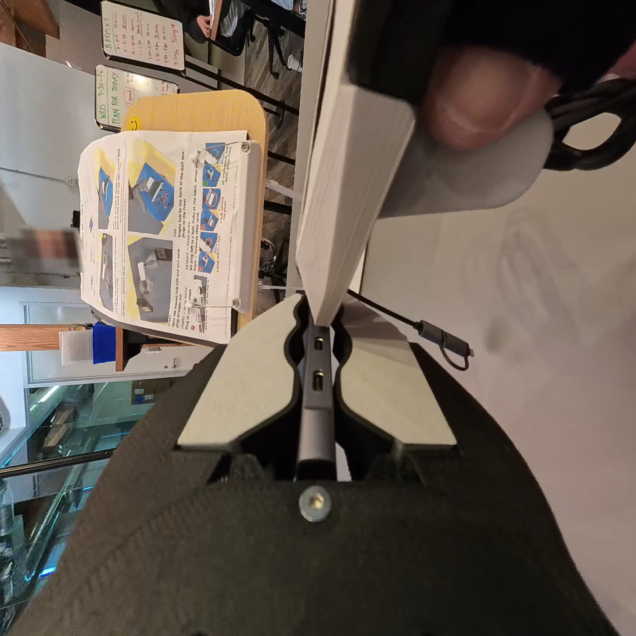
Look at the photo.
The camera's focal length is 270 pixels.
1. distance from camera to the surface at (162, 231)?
38.8 centimeters
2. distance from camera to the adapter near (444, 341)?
19.9 centimeters
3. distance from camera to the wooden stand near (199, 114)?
35.3 centimeters
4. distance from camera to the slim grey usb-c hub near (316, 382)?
7.9 centimeters
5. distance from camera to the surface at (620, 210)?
17.0 centimeters
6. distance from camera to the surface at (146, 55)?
120.7 centimeters
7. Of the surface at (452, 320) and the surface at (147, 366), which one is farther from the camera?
The surface at (147, 366)
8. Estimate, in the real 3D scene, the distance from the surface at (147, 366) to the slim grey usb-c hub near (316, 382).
435.5 centimeters
